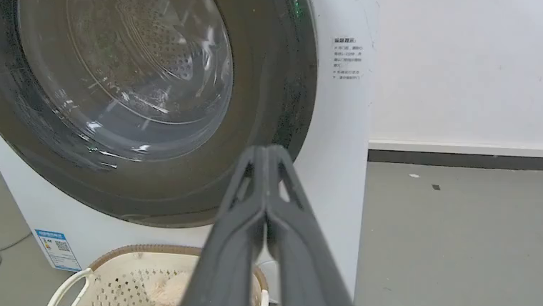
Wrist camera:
- I need to know if the spot at (x=501, y=156) is closer than 50 inches to the camera. True or false?
- true
- distance camera the spot at (x=8, y=143)
I need it in inches. A rough figure will do. Use a full sentence.
- From where the picture was taken, the spot at (x=8, y=143) is about 20 inches away.
- Determine whether the spot at (x=121, y=131) is positioned at a distance of less than 40 inches from the camera. True or false?
- true
- camera to the spot at (x=132, y=1) distance pls
I need it in inches. A rough figure will do. Use a full sentence.
- From the lens, the spot at (x=132, y=1) is about 17 inches away.
